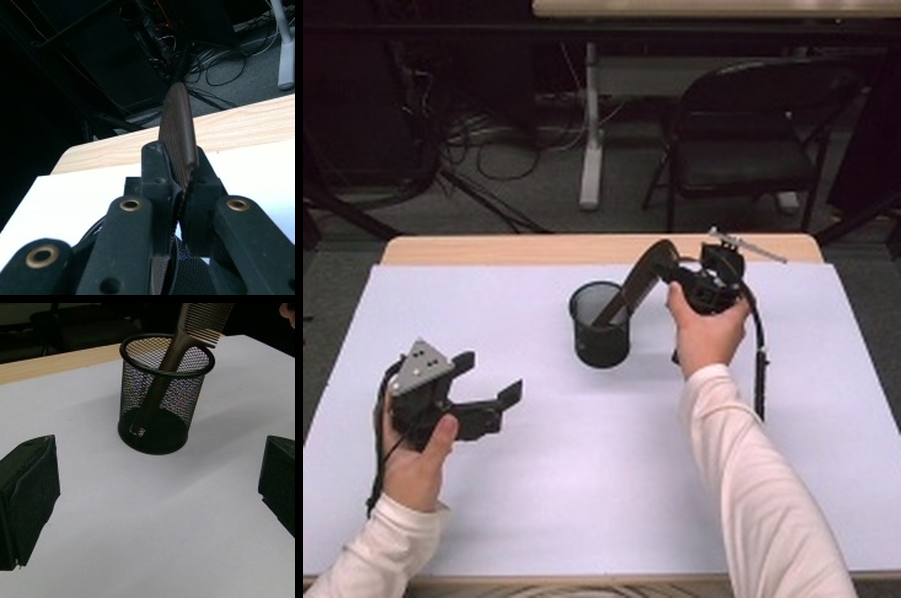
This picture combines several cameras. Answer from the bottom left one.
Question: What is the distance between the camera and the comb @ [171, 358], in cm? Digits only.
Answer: 27.0

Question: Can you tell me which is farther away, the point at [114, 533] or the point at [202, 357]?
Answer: point at [202, 357]

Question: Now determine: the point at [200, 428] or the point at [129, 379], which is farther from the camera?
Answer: point at [200, 428]

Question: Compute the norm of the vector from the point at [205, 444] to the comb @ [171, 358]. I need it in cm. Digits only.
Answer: 10.5

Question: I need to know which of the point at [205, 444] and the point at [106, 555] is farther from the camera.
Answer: point at [205, 444]

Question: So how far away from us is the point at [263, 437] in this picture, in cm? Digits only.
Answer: 33.6

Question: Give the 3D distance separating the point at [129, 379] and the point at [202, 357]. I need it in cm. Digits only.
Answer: 7.9

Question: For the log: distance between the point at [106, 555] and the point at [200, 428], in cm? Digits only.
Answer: 19.4

